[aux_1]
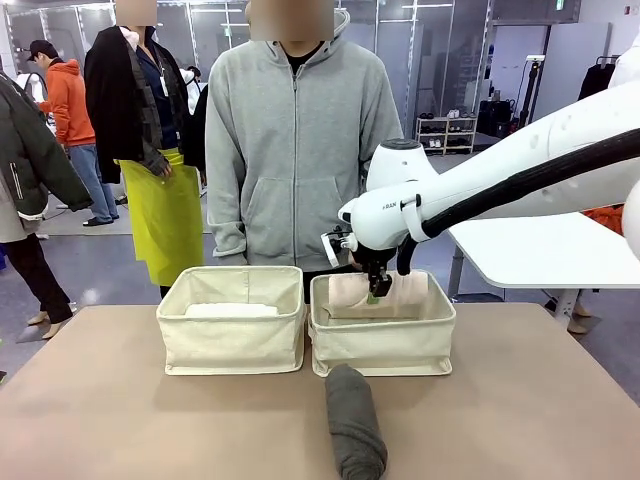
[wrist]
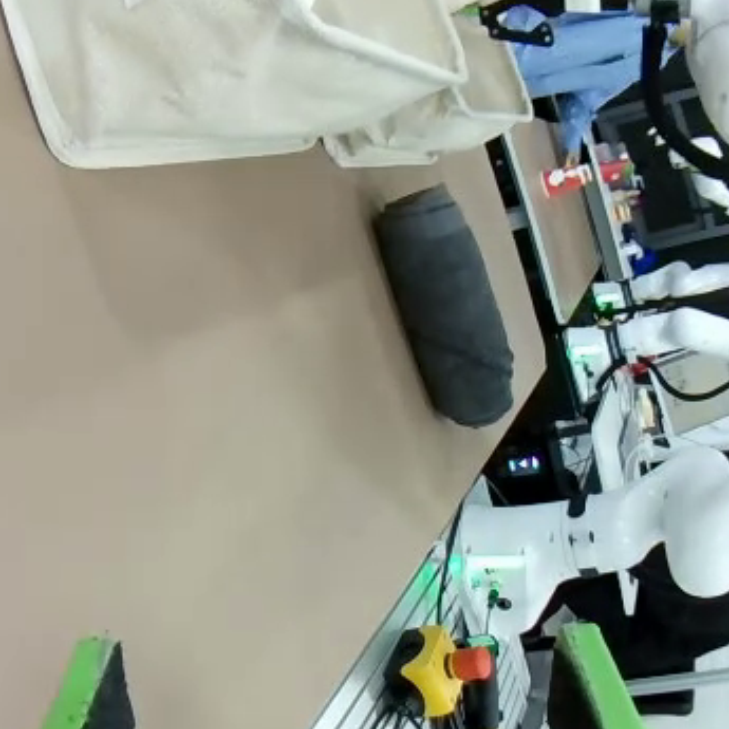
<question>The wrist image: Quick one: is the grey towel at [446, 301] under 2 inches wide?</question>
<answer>no</answer>
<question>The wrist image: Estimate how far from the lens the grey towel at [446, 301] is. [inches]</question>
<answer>24.5 inches</answer>
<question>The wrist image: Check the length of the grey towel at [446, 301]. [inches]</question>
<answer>8.1 inches</answer>
